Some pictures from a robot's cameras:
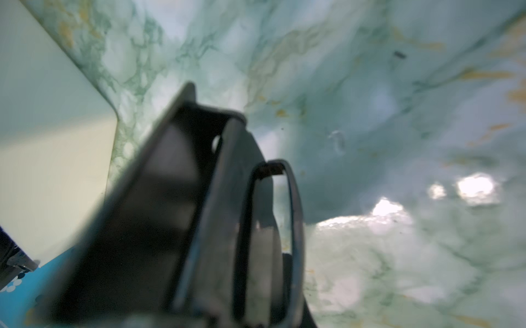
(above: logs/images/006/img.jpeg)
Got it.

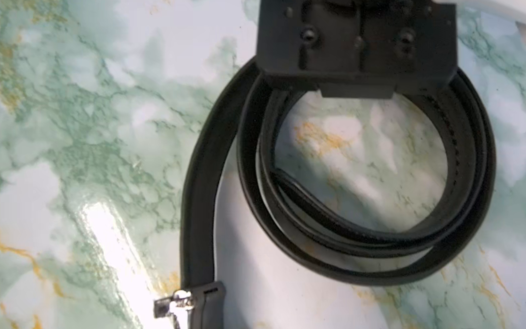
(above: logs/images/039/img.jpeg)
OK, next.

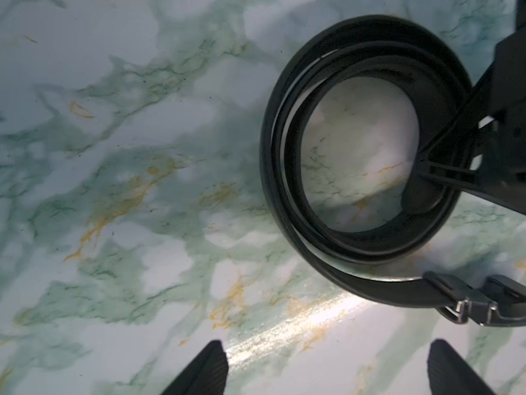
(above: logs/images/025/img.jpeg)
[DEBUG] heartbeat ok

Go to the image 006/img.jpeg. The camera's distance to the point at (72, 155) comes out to 140 mm.
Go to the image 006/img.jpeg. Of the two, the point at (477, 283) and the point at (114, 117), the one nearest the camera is the point at (477, 283).
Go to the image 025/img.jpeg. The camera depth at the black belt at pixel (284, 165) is 163 mm.
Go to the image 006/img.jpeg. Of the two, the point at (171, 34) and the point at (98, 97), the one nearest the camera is the point at (171, 34).
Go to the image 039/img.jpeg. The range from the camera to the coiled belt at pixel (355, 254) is 161 mm.
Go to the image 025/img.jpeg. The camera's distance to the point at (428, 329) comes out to 194 mm.
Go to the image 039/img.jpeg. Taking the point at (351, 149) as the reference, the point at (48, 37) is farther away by 36 mm.
